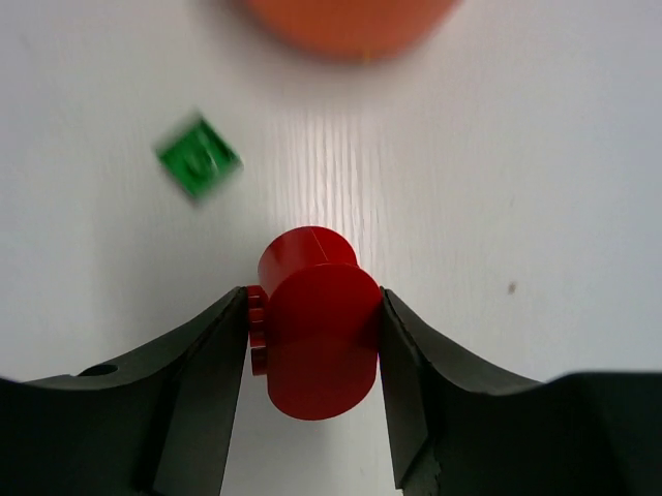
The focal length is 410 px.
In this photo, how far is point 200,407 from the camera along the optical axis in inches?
3.71

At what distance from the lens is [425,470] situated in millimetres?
81

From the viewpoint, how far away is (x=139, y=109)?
0.225 metres

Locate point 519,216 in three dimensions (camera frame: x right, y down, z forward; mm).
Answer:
(122, -24, 261)

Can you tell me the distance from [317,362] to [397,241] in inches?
4.96

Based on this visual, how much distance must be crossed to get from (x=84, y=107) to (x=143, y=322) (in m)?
0.123

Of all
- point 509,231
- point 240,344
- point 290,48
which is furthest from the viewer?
point 509,231

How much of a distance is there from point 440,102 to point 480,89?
2.9cm

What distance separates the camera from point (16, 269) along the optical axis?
217mm

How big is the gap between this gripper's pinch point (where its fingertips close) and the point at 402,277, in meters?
0.113

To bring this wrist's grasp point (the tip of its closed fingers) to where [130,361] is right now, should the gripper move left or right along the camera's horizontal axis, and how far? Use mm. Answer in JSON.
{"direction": "left", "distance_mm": 34}

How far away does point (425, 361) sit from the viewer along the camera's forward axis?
3.33 inches

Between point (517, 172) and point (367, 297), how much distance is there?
17.9 cm

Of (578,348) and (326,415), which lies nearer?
(326,415)

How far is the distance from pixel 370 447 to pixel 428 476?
0.186 m

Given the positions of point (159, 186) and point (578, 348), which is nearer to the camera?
point (159, 186)

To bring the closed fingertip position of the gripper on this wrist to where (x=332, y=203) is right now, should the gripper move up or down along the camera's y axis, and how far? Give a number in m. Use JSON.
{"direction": "up", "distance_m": 0.047}

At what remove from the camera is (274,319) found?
0.437 feet

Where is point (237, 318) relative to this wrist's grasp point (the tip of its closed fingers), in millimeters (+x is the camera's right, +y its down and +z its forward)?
(-24, 4, -19)

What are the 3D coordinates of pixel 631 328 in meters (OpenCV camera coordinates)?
(0.206, 0.051, 0.275)

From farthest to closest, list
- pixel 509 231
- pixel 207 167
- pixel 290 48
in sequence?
pixel 509 231 → pixel 290 48 → pixel 207 167

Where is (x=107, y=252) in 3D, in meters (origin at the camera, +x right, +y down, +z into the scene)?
(-0.125, -0.001, 0.224)

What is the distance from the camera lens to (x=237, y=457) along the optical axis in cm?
23.6

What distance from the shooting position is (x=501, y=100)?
0.258 metres

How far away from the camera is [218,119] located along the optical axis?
23.2cm

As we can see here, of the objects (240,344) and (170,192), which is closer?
(240,344)

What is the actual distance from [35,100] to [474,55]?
10.14 inches
